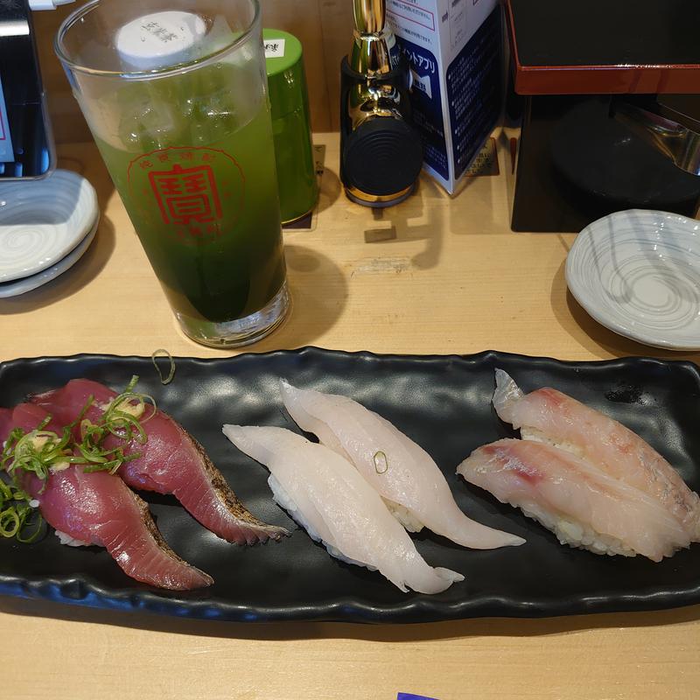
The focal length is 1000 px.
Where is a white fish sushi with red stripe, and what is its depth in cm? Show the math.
Pixel: (574, 500)
Edges: (471, 454), (688, 545)
Apparent size = √((688 - 471)² + (545 - 454)²) = 235 px
Physical size ≈ 8.8 cm
Depth = focal length · physical size / apparent size = 1000 · 8.8 / 235 = 37.4 cm
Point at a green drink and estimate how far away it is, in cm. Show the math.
Pixel: (207, 220)
Edges: (176, 146), (248, 314)
Apparent size = √((248 - 176)² + (314 - 146)²) = 183 px
Physical size ≈ 7.3 cm
Depth = focal length · physical size / apparent size = 1000 · 7.3 / 183 = 39.9 cm
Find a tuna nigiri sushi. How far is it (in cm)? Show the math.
Pixel: (166, 465)
Edges: (58, 389), (280, 538)
Apparent size = √((280 - 58)² + (538 - 389)²) = 267 px
Physical size ≈ 10.4 cm
Depth = focal length · physical size / apparent size = 1000 · 10.4 / 267 = 39.0 cm
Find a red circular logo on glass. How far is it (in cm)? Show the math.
Pixel: (188, 191)
Edges: (127, 175), (242, 206)
Apparent size = √((242 - 127)² + (206 - 175)²) = 119 px
Physical size ≈ 4.6 cm
Depth = focal length · physical size / apparent size = 1000 · 4.6 / 119 = 38.7 cm
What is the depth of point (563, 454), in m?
0.38
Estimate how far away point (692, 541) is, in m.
0.36
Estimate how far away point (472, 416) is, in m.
0.41
